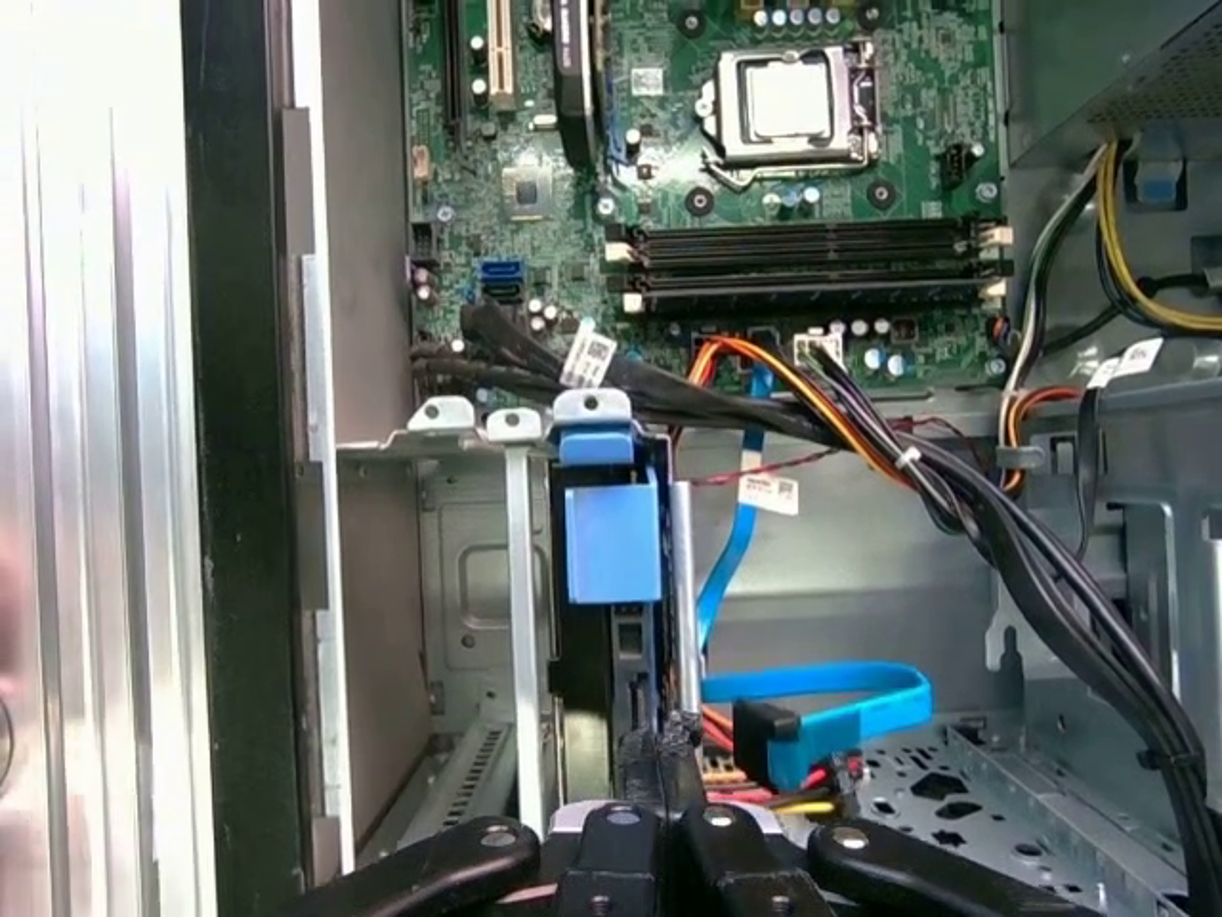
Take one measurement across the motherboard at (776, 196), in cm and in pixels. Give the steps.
True span ~ 24.1 cm
Endpoints: (411, 196), (1001, 196)
Span in pixels = 1001 - 411 = 590 px
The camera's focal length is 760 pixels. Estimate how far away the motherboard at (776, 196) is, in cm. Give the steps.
Distance = focal length * true span / span in pixels = 760 * 24.1 / 590 = 31.0 cm
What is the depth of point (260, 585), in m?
0.15
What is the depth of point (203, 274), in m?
0.15
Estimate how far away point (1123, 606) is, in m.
0.31
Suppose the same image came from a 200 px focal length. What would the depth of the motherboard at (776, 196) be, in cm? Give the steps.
Distance = focal length * true span / span in pixels = 200 * 24.1 / 590 = 8.2 cm
